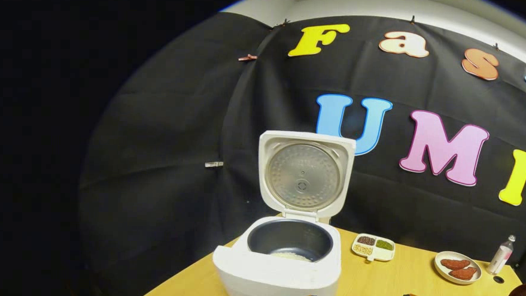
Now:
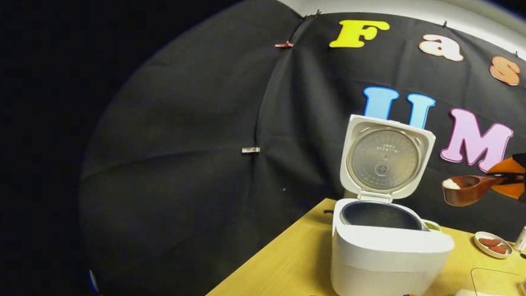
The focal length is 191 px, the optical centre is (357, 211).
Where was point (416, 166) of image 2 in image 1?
[338, 182]
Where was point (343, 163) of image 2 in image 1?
[262, 181]
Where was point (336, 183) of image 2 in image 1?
hidden
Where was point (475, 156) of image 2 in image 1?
[441, 164]
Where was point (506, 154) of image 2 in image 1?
[481, 160]
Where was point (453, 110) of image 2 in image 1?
[414, 113]
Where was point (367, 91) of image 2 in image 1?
[320, 99]
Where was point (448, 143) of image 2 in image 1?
[408, 151]
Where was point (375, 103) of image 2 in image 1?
[327, 111]
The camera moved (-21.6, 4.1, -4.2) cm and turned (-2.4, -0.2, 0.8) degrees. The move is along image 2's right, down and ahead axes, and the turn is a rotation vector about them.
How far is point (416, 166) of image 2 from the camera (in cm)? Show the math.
Same point in image 1: (338, 182)
Lens distortion: too large to triangulate
Depth ≈ 51.6 cm
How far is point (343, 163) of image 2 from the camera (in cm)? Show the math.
Same point in image 1: (262, 181)
Lens distortion: too large to triangulate
Depth ≈ 50.3 cm
